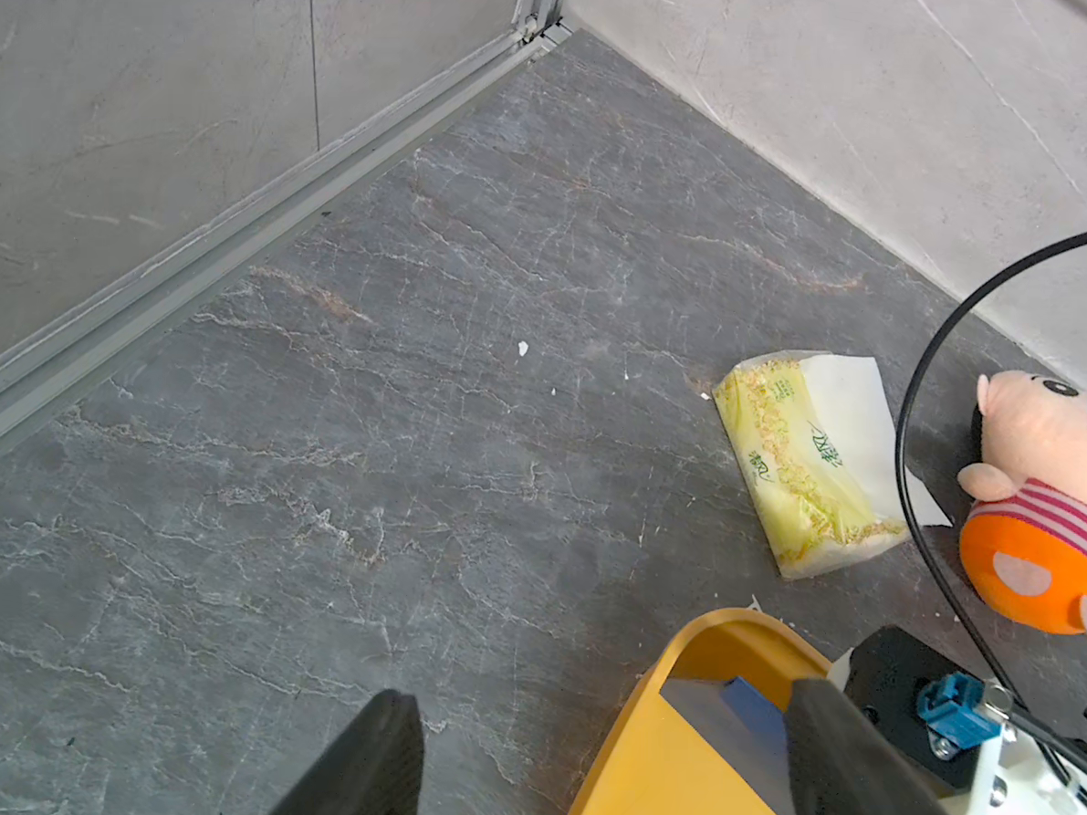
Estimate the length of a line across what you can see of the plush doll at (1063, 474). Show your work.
Physical size ≈ 16.1 cm
Opposite edges: (1061, 381), (1067, 634)
Size in pixels = √((1067 − 1061)² + (634 − 381)²) = 253 px
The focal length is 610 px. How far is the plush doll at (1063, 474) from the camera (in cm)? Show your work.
Distance = focal length × physical size / size in pixels = 610 × 16.1 / 253 = 38.8 cm
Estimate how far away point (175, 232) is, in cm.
39.5
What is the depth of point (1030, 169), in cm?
51.7
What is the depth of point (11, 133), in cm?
28.1
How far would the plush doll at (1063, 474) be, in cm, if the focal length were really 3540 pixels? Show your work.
Distance = focal length × physical size / size in pixels = 3540 × 16.1 / 253 = 225.3 cm
